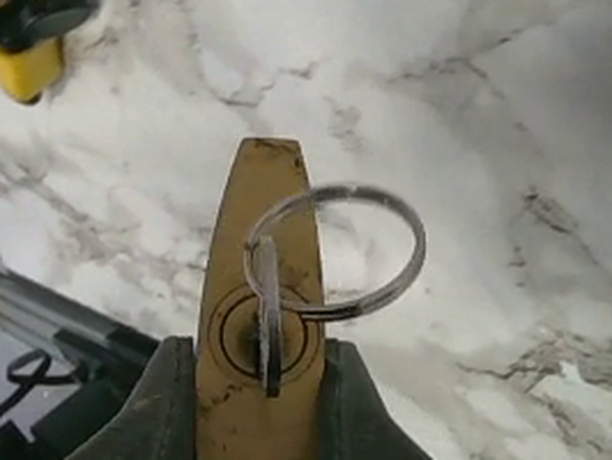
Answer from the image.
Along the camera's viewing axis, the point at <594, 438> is 23.8 cm out.
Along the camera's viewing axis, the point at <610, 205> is 18.5 cm out.
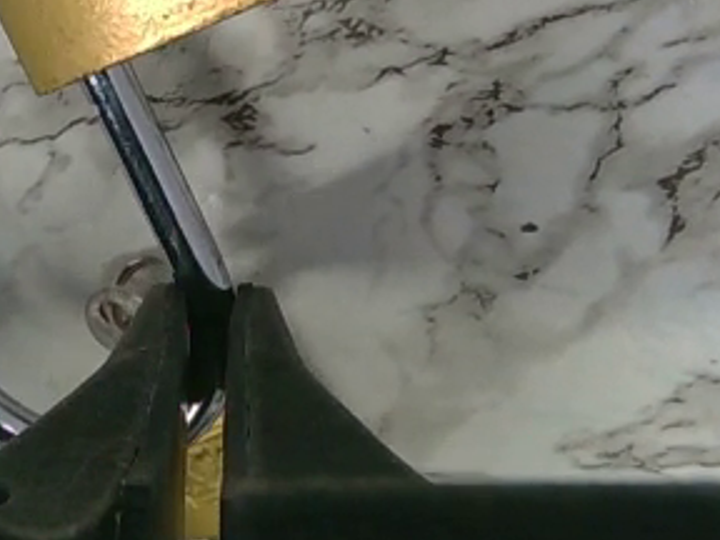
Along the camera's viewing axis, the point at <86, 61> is 12.1 cm out.
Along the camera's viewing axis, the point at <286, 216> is 15.6 cm out.
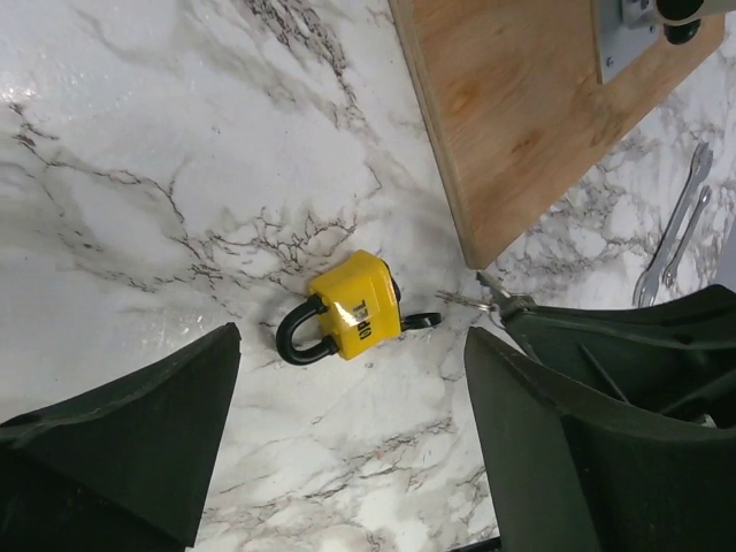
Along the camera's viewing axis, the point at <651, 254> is 51.9 cm out.
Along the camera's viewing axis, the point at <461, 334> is 32.3 cm out.
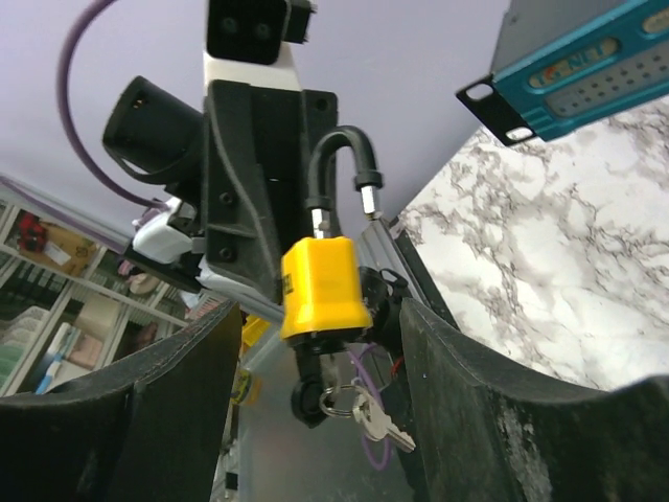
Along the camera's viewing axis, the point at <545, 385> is 7.1 cm out.
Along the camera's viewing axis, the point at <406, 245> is 71.2 cm out.
